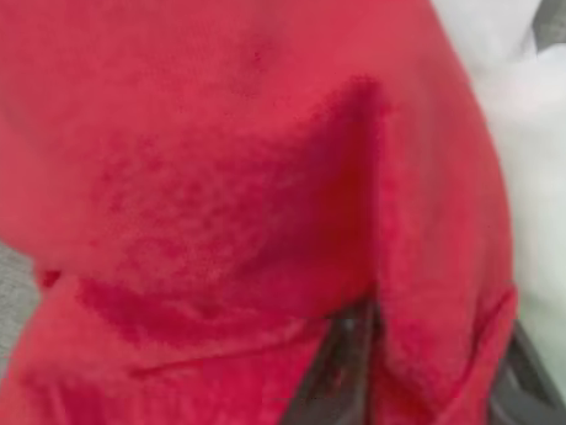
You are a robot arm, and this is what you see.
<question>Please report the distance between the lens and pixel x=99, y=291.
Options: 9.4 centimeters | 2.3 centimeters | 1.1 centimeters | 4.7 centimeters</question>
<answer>9.4 centimeters</answer>
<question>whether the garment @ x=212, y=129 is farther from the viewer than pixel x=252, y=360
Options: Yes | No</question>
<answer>No</answer>
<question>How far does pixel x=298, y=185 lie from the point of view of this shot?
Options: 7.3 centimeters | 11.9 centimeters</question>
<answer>7.3 centimeters</answer>
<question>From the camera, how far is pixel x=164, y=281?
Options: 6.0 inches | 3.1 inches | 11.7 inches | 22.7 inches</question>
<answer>3.1 inches</answer>
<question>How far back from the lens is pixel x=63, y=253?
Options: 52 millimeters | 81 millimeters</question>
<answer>81 millimeters</answer>
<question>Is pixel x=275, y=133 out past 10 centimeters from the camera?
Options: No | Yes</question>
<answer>No</answer>
